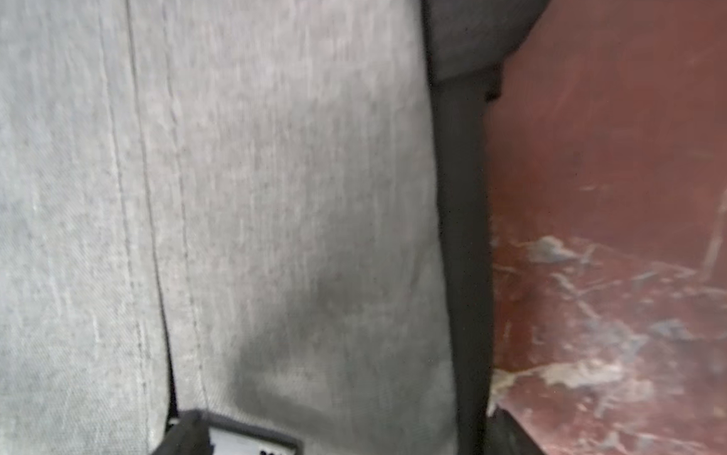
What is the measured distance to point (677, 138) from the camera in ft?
0.345

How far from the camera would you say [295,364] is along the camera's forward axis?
102 mm

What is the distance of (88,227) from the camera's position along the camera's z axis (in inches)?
3.82

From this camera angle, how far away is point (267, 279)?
96 mm

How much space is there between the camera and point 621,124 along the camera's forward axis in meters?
0.108

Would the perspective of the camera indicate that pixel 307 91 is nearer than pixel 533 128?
Yes

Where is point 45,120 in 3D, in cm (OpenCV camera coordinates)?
(-7.3, -2.3, 9.1)

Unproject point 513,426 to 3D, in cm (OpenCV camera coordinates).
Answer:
(3.0, 3.7, 9.1)

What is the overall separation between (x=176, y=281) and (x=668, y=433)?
5.10 inches

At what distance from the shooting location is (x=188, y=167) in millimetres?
90

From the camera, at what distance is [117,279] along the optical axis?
100 mm

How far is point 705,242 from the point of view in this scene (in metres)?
0.108

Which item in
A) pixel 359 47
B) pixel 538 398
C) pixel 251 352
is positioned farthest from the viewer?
pixel 538 398

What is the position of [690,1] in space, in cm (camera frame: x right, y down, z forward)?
(7.7, -5.0, 9.9)

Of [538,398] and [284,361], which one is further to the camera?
[538,398]

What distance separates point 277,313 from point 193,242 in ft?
0.080

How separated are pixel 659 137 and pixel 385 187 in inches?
2.79

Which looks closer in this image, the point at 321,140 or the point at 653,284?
the point at 321,140

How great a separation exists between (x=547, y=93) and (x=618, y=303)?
0.178 feet

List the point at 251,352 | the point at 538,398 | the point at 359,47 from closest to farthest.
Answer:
the point at 359,47, the point at 251,352, the point at 538,398

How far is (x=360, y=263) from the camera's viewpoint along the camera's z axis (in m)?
0.095

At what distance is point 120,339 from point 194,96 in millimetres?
60
